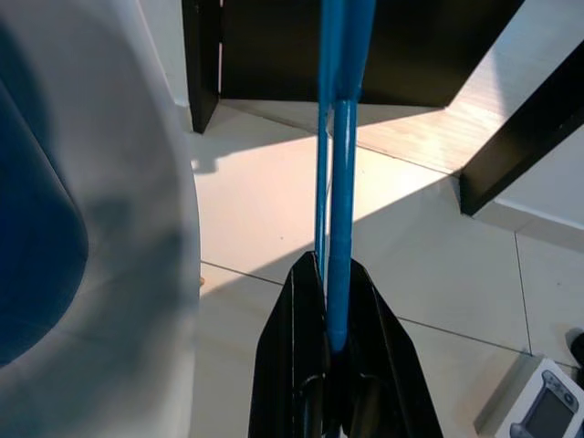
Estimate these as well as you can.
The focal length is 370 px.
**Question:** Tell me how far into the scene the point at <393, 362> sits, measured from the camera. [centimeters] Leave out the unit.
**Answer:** 7

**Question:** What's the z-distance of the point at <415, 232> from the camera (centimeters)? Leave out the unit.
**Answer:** 91

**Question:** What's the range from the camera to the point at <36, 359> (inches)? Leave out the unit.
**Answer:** 14

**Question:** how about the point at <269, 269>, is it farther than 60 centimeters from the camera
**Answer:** Yep

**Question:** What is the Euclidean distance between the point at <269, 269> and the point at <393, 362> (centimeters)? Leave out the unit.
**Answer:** 73

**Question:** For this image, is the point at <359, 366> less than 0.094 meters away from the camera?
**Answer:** Yep

